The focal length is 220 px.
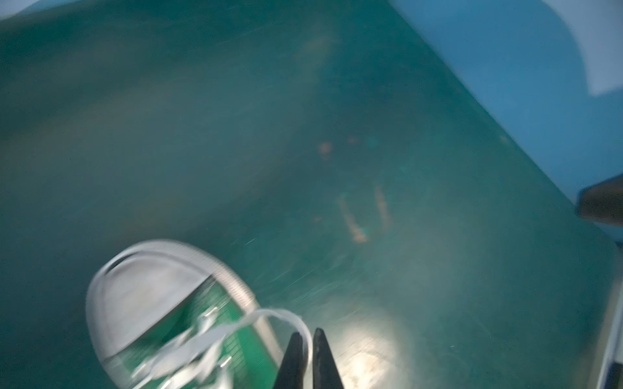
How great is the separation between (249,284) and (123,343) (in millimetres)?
91

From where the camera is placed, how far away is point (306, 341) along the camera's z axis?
202mm

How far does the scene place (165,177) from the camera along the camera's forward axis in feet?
0.679

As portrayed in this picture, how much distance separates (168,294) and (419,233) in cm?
26.2

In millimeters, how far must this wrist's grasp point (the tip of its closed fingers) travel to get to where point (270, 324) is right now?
119

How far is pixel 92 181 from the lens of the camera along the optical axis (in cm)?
19.1

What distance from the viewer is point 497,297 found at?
0.896 feet

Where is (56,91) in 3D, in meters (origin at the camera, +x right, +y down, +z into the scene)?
(-0.231, -0.102, 0.201)

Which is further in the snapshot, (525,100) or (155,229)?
(525,100)

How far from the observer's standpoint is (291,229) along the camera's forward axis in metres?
0.226

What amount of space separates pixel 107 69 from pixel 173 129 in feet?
0.281

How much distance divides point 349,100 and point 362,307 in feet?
0.782

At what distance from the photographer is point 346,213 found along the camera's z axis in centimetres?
24.7

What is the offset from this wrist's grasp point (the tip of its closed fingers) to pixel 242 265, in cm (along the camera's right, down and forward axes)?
(-6.0, -0.1, 11.1)

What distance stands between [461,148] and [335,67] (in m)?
0.216

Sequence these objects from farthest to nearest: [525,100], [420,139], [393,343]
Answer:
[525,100]
[420,139]
[393,343]

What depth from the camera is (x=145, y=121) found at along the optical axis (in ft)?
0.704

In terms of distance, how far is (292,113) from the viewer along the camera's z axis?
262mm

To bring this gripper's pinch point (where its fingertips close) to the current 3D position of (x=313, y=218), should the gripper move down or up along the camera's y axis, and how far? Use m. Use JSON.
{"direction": "up", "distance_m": 0.041}

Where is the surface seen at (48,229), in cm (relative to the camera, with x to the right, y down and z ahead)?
(-20.8, 1.5, 17.4)

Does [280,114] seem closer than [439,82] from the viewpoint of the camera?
Yes

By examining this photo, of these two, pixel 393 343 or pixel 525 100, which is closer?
pixel 393 343

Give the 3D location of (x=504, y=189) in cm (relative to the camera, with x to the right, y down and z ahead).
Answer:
(29.7, -2.8, 32.7)

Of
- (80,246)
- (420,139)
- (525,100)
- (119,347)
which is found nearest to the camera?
(119,347)

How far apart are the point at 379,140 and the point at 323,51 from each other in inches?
5.58

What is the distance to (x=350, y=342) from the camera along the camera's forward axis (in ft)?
0.700

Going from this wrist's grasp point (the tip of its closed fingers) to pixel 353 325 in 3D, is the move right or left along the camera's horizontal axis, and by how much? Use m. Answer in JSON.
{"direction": "right", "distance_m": 0.048}
